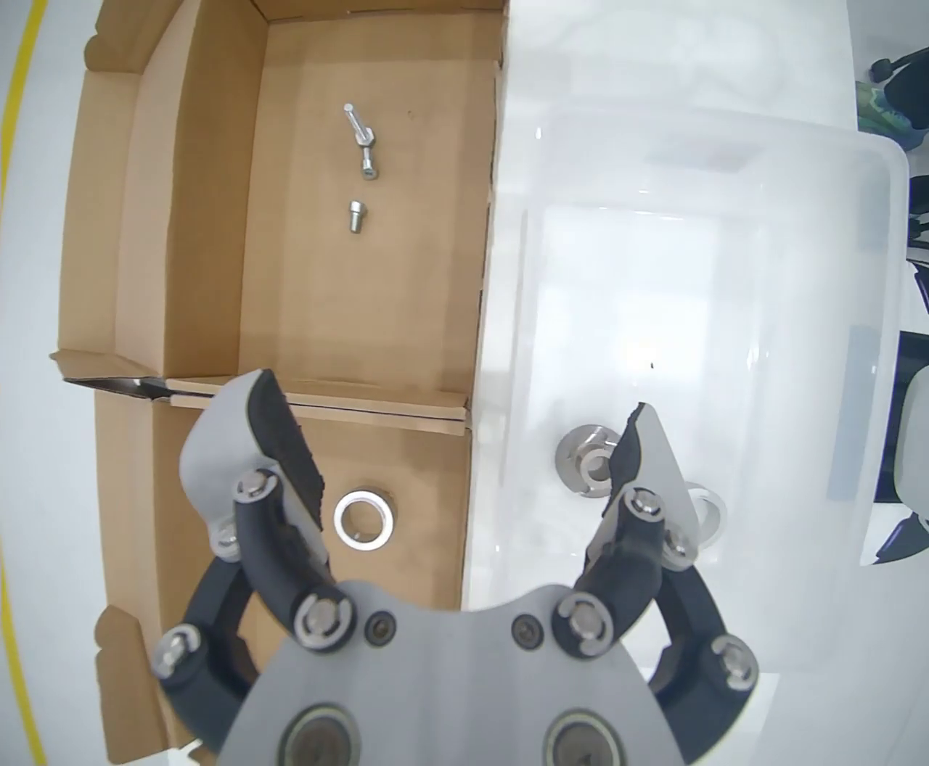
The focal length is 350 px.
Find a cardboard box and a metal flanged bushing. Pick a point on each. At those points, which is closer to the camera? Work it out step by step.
Cardboard box: at (211, 256), depth ≈ 25.8 cm
Metal flanged bushing: at (356, 538), depth ≈ 28.4 cm
Depths: 25.8 < 28.4
Closer to the camera: cardboard box
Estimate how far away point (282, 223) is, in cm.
28.1
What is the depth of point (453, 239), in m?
0.27
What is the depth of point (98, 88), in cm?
32.4
